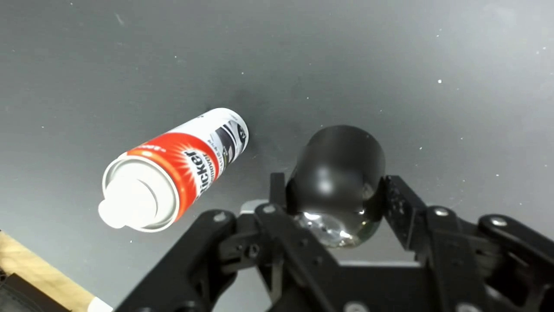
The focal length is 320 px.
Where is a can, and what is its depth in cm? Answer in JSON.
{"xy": [185, 164], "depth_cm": 20.3}
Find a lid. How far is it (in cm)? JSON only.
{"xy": [340, 173], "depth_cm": 15.1}
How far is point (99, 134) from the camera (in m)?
0.358
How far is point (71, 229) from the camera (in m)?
0.420
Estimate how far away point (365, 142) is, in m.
0.174
